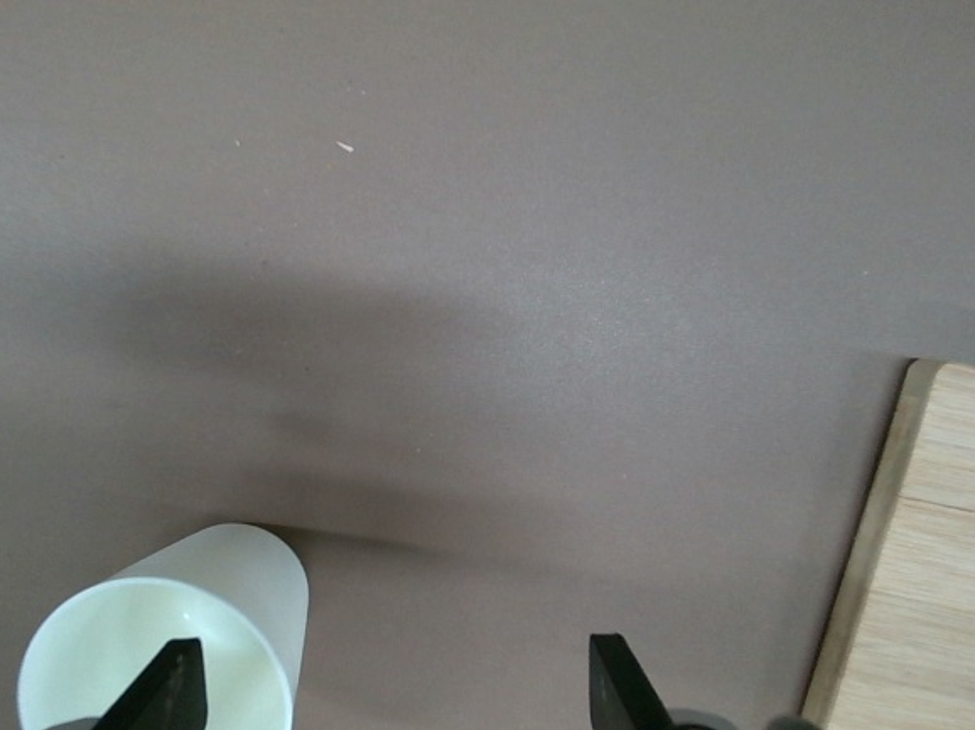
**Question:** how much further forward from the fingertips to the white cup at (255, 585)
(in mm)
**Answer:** 34 millimeters

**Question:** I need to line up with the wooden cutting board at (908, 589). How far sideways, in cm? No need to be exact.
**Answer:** right: 19 centimeters

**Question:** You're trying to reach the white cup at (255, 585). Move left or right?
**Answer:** left

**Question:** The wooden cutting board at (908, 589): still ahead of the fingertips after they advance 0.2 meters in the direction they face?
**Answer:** no

